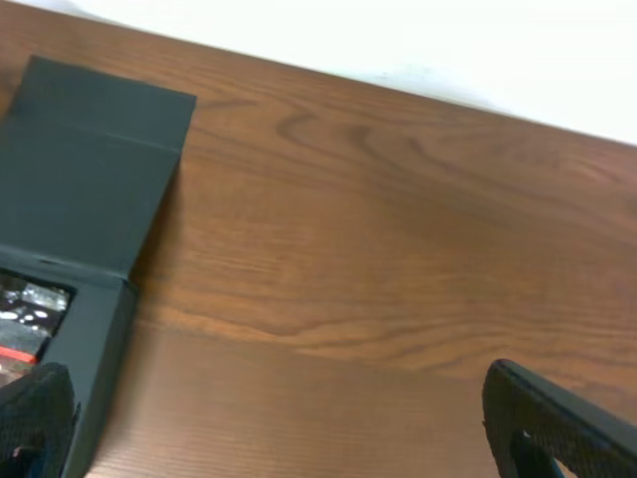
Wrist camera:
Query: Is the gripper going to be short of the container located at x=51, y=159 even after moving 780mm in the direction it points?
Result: No.
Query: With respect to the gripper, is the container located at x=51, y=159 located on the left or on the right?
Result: Left.
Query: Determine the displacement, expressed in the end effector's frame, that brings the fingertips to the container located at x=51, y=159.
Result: Left: 237mm, then down: 44mm, then forward: 374mm.
